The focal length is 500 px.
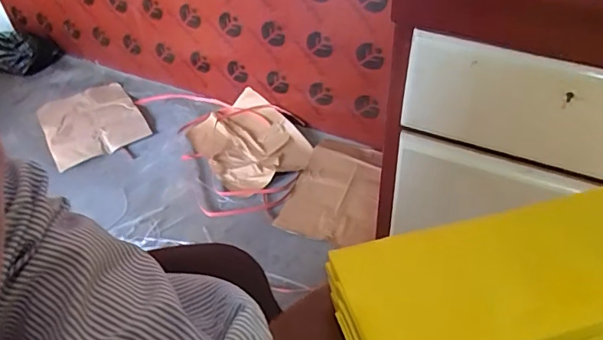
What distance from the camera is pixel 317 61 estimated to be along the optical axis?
4.175ft

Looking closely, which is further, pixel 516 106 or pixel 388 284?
pixel 516 106

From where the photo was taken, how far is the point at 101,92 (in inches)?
64.05

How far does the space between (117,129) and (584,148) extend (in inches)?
50.05

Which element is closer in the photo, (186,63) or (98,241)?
(98,241)

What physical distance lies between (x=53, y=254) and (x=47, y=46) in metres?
1.674

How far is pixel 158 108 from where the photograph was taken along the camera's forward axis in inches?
61.35

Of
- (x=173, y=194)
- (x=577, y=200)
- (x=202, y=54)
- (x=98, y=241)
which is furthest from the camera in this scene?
(x=202, y=54)

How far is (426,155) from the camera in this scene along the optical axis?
62.9cm

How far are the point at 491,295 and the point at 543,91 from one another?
0.243 metres

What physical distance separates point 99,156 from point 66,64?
0.564 meters

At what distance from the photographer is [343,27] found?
1158 millimetres

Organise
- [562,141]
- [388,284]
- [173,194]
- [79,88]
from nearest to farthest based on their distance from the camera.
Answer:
[388,284] → [562,141] → [173,194] → [79,88]

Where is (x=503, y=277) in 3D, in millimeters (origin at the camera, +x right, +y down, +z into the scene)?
(152, 81, 378)

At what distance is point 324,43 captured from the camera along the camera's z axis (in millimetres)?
1218

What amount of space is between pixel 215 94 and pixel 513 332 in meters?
1.301

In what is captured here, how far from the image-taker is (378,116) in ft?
4.224

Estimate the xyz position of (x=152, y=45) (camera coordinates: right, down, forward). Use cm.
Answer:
(-45.8, -38.3, 154.4)

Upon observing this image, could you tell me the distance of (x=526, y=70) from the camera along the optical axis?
507mm

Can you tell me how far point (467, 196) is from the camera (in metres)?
0.640

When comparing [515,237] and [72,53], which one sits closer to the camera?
[515,237]

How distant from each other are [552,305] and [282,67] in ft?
3.592

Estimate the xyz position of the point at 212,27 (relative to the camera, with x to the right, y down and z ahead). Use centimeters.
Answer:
(-24.6, -39.4, 138.6)
